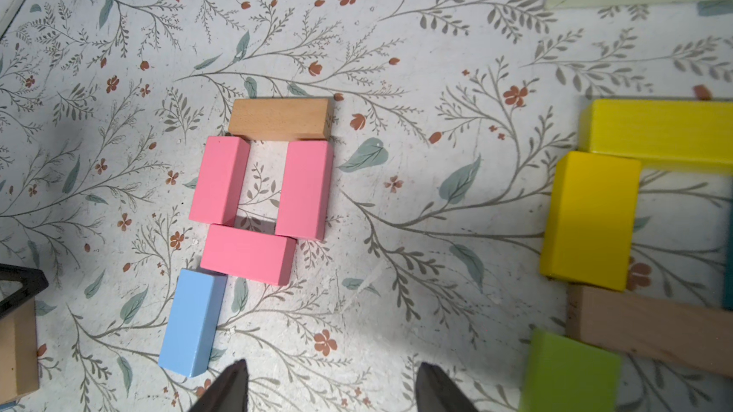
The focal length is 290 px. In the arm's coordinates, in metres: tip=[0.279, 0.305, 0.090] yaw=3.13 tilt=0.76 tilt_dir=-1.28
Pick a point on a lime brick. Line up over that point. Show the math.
Lime brick: at (567, 404)
Where the gripper would land: (372, 345)
Error right in the picture ~ 0.089 m
Error up in the picture ~ -0.017 m
Picture right, in the arm's axes = (cos(yaw), sin(yaw)) = (cos(3.13), sin(3.13)) = (-1.000, 0.012)
Picture up, in the arm's axes = (-sin(yaw), cos(yaw)) = (-0.012, -1.000)
Move = error right * picture right + error up * picture up = 0.089 * (-1.000, 0.012) + (-0.017) * (-0.012, -1.000) = (-0.089, 0.018) m
New position = tip + move = (0.279, 0.305) + (-0.089, 0.018) = (0.190, 0.323) m
Length of the move = sqrt((-0.089)**2 + 0.018**2) = 0.091 m
Lined up already (within 0.02 m)? 0.091 >= 0.02, so no
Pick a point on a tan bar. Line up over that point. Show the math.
Tan bar: at (661, 334)
Where the gripper would land: (372, 345)
Error right in the picture ~ 0.128 m
Error up in the picture ~ 0.012 m
Picture right, in the arm's axes = (cos(yaw), sin(yaw)) = (cos(3.13), sin(3.13)) = (-1.000, 0.012)
Picture up, in the arm's axes = (-sin(yaw), cos(yaw)) = (-0.012, -1.000)
Move = error right * picture right + error up * picture up = 0.128 * (-1.000, 0.012) + 0.012 * (-0.012, -1.000) = (-0.128, -0.010) m
New position = tip + move = (0.279, 0.305) + (-0.128, -0.010) = (0.151, 0.295) m
Length of the move = sqrt((-0.128)**2 + (-0.010)**2) = 0.128 m
Lined up already (within 0.02 m)? 0.128 >= 0.02, so no
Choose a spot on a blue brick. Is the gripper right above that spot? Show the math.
Blue brick: at (194, 323)
Where the gripper would land: (372, 345)
Error right in the picture ~ -0.115 m
Error up in the picture ~ 0.009 m
Picture right, in the arm's axes = (cos(yaw), sin(yaw)) = (cos(3.13), sin(3.13)) = (-1.000, 0.012)
Picture up, in the arm's axes = (-sin(yaw), cos(yaw)) = (-0.012, -1.000)
Move = error right * picture right + error up * picture up = -0.115 * (-1.000, 0.012) + 0.009 * (-0.012, -1.000) = (0.115, -0.010) m
New position = tip + move = (0.279, 0.305) + (0.115, -0.010) = (0.394, 0.295) m
Length of the move = sqrt(0.115**2 + (-0.010)**2) = 0.115 m
Lined up (within 0.02 m)? 0.115 >= 0.02, so no
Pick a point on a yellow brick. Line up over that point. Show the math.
Yellow brick: at (590, 218)
Where the gripper would land: (372, 345)
Error right in the picture ~ 0.109 m
Error up in the picture ~ 0.061 m
Picture right, in the arm's axes = (cos(yaw), sin(yaw)) = (cos(3.13), sin(3.13)) = (-1.000, 0.012)
Picture up, in the arm's axes = (-sin(yaw), cos(yaw)) = (-0.012, -1.000)
Move = error right * picture right + error up * picture up = 0.109 * (-1.000, 0.012) + 0.061 * (-0.012, -1.000) = (-0.110, -0.060) m
New position = tip + move = (0.279, 0.305) + (-0.110, -0.060) = (0.169, 0.245) m
Length of the move = sqrt((-0.110)**2 + (-0.060)**2) = 0.125 m
Lined up already (within 0.02 m)? 0.125 >= 0.02, so no
